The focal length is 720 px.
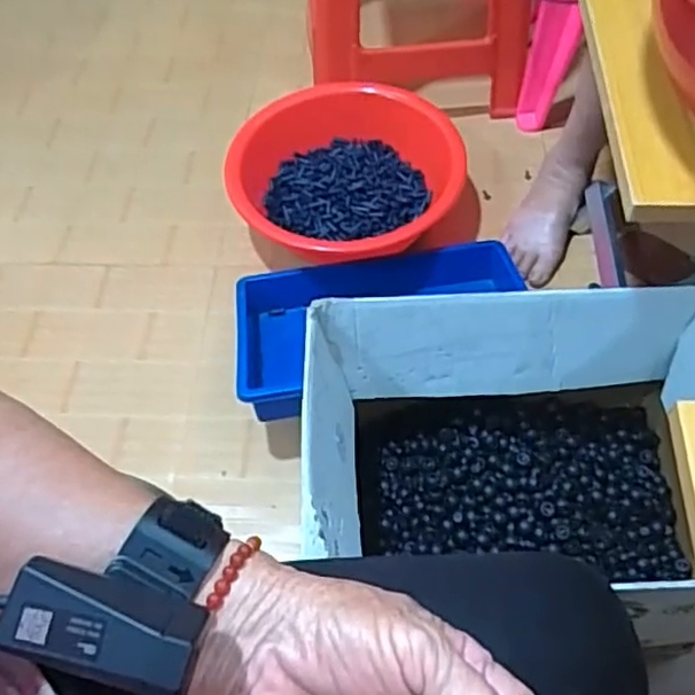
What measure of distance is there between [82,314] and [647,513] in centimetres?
79.6

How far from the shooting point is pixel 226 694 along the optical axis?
28.4 centimetres

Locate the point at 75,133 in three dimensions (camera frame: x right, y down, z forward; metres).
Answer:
(-0.488, -0.385, 1.306)

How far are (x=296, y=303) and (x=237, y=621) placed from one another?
28.91 inches

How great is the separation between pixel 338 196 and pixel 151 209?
313 mm

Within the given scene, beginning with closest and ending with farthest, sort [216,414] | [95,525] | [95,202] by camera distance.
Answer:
[95,525] < [216,414] < [95,202]

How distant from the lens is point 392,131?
1.112m

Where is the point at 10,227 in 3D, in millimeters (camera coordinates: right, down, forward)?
(-530, -190, 1151)

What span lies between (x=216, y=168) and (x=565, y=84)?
2.015 feet

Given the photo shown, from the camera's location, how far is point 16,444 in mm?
304

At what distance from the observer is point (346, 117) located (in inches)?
43.91

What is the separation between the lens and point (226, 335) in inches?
39.42

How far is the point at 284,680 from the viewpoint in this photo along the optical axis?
278mm

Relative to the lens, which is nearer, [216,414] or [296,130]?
[216,414]

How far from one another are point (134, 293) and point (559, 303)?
2.113 ft

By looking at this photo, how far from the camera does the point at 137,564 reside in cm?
28.9

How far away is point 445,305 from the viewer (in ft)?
2.212

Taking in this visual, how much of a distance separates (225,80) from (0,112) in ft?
1.427

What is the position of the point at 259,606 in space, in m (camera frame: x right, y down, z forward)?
(-0.035, 0.104, 0.290)

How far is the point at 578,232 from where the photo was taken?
3.463 feet

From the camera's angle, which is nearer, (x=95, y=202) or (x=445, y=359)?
(x=445, y=359)

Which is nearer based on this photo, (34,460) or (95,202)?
(34,460)

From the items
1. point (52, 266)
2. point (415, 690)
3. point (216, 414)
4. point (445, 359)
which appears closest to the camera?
point (415, 690)
